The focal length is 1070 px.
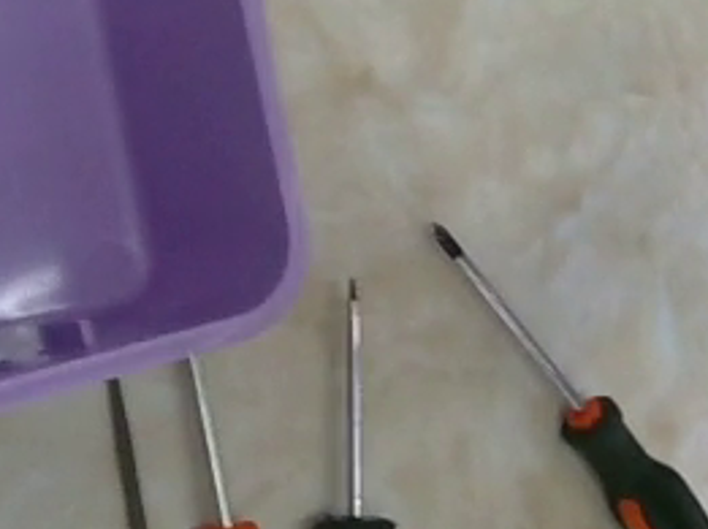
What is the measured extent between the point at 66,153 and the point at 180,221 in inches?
1.59

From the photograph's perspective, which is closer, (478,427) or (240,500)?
(240,500)

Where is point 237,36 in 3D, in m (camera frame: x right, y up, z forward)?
(-0.029, 0.056, 0.262)

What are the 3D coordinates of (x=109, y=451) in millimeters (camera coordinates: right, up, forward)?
(-69, -53, 308)

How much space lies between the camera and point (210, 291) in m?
0.28

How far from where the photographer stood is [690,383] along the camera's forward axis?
487 millimetres

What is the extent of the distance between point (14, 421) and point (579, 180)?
10.11 inches

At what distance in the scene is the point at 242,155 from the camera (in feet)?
0.89

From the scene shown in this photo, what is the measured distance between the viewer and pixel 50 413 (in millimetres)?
298

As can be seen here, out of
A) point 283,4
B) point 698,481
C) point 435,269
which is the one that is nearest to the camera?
point 283,4

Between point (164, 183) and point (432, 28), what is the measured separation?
0.487 ft

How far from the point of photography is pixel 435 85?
0.40m

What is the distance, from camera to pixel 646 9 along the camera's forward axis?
0.49 m

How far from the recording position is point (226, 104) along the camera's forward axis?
27.2 centimetres

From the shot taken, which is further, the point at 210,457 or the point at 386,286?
the point at 386,286

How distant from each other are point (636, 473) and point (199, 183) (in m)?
0.23

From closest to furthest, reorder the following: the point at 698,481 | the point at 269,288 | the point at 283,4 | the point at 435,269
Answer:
1. the point at 269,288
2. the point at 283,4
3. the point at 435,269
4. the point at 698,481

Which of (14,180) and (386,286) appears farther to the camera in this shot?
(386,286)

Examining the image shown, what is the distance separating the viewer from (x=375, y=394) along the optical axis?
0.37 meters

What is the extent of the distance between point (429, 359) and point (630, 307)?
123mm

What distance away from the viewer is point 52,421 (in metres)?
0.30

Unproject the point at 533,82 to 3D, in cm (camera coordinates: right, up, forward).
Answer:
(7.4, 7.6, 43.8)

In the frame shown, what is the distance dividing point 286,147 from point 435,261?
0.14 m
